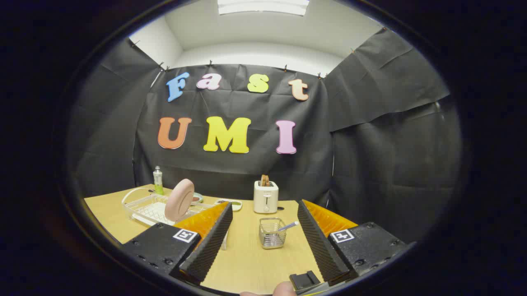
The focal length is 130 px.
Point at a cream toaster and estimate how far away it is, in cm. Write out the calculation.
Pixel: (265, 197)
Edges: (253, 196), (278, 197)
Apparent size = √((278 - 253)² + (197 - 196)²) = 25 px
Actual size ≈ 11.8 cm
Depth = focal length × actual size / apparent size = 130 × 11.8 / 25 = 61.4 cm
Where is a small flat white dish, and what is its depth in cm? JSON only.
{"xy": [238, 207], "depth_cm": 62.3}
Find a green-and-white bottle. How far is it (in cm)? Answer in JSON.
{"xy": [158, 179], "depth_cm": 57.4}
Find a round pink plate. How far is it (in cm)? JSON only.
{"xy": [179, 200], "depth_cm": 32.9}
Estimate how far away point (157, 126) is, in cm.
79.6
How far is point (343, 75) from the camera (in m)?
0.770
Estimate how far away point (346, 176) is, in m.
0.801
